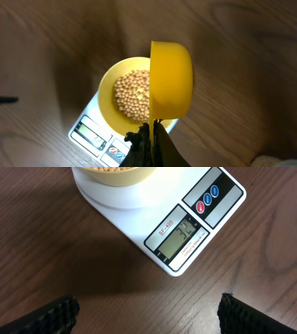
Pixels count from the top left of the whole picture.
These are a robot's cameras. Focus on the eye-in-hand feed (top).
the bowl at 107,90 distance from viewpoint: 24 centimetres
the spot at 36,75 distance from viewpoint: 31 centimetres
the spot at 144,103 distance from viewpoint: 25 centimetres
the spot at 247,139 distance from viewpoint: 29 centimetres
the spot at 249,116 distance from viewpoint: 29 centimetres
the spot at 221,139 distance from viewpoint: 29 centimetres
